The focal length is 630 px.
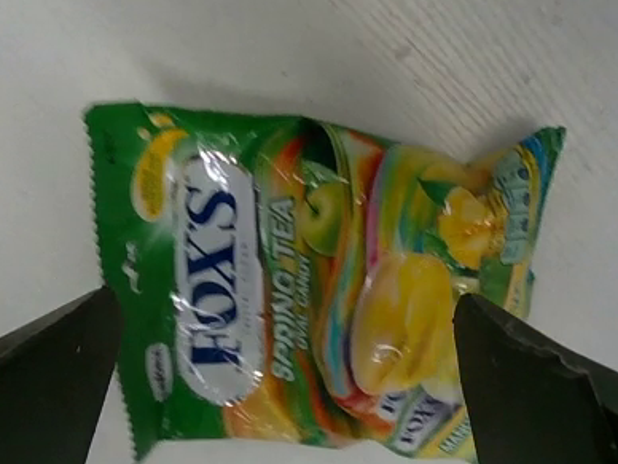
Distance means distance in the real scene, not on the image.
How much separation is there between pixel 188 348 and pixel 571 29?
18.3 cm

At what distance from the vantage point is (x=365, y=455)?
27.1cm

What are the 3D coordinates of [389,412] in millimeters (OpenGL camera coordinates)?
(28, -63, -216)

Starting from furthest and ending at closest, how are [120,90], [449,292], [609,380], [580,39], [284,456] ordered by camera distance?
1. [284,456]
2. [120,90]
3. [580,39]
4. [449,292]
5. [609,380]

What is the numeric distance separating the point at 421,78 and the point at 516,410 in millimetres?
154

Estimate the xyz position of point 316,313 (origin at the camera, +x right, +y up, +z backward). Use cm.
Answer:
(0.2, -2.8, -21.6)

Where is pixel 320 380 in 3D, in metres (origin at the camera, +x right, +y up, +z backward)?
(0.004, -0.053, -0.224)

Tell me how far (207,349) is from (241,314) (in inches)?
0.86

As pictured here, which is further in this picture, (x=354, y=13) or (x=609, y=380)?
(x=354, y=13)

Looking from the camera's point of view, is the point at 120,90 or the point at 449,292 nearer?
the point at 449,292

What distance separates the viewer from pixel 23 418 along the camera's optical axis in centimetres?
10.1

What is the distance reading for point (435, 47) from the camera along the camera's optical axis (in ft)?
0.752

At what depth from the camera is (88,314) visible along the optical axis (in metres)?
0.129

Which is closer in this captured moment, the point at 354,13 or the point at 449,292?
the point at 449,292

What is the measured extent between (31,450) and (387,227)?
5.04 inches

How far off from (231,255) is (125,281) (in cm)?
4.1

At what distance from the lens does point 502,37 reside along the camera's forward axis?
22.6 centimetres

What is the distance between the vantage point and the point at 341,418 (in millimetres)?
223

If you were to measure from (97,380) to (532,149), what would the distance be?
15.2cm

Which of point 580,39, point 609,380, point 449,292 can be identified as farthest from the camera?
point 580,39

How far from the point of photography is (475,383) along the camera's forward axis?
0.132m

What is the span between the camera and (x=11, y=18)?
0.242 m

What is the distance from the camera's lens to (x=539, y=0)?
0.729ft
